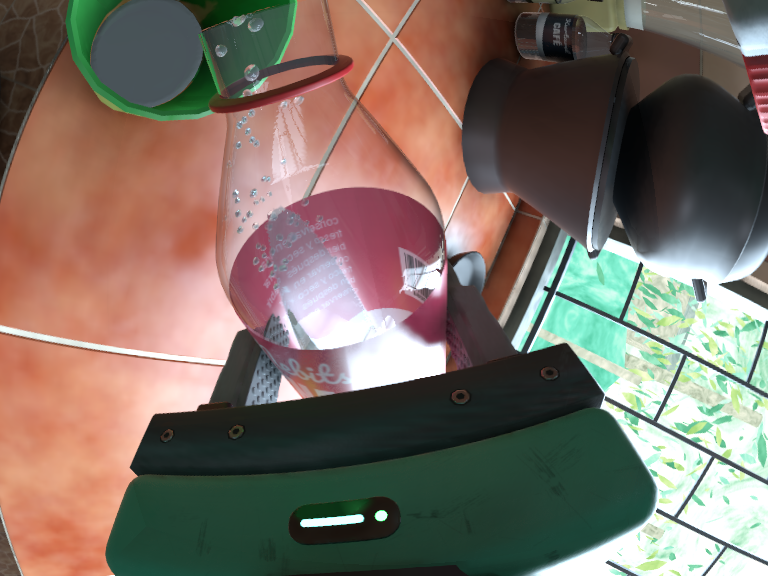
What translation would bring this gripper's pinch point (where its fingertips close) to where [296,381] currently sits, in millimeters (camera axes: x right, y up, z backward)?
(-16, -28, 54)

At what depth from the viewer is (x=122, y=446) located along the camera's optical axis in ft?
0.656

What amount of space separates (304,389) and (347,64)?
0.097 meters

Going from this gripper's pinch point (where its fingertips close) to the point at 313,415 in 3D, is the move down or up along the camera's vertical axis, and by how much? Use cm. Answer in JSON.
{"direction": "down", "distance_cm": 2.5}

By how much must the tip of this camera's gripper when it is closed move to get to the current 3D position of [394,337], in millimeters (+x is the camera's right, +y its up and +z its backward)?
(16, -10, 73)

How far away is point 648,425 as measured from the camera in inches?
111.08

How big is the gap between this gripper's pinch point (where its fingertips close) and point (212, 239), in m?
0.115

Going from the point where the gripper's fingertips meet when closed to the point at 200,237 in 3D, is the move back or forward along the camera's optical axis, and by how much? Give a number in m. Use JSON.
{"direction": "forward", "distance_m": 0.040}

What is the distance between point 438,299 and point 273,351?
0.050 m

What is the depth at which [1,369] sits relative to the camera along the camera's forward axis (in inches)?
4.63

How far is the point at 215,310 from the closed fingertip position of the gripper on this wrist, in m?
0.127

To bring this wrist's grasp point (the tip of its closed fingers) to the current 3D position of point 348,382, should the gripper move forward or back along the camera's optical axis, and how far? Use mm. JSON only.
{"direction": "back", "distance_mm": 63}

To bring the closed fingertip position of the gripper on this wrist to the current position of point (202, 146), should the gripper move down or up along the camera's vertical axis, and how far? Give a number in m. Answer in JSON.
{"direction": "up", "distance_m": 0.088}

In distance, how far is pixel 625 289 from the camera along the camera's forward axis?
4.330ft

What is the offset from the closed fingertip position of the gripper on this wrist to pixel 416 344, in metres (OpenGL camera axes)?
(0.023, -0.014, 0.062)

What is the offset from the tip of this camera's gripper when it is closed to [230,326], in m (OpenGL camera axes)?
(-0.102, -0.026, -0.082)

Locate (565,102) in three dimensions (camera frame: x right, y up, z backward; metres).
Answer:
(0.170, 0.173, -0.268)

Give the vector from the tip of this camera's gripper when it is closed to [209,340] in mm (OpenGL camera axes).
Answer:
(-115, -36, -72)

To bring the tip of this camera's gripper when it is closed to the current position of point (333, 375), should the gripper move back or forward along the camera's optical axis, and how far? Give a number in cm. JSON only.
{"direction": "back", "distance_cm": 6.7}

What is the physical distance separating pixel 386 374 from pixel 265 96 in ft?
0.264
